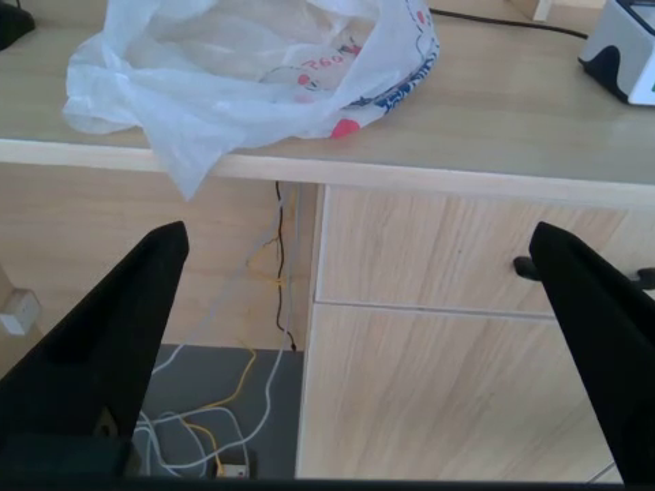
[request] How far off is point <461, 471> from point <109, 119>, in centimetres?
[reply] Around 65.3 centimetres, point to point.
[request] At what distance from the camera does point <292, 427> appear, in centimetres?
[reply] Approximately 111.7 centimetres.
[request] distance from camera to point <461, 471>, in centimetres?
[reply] It's 66.2 centimetres away.
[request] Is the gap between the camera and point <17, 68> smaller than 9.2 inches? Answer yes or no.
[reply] no
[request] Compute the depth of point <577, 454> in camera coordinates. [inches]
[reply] I'd say 24.3 inches.
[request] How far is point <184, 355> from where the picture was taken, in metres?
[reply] That's 1.226 metres.
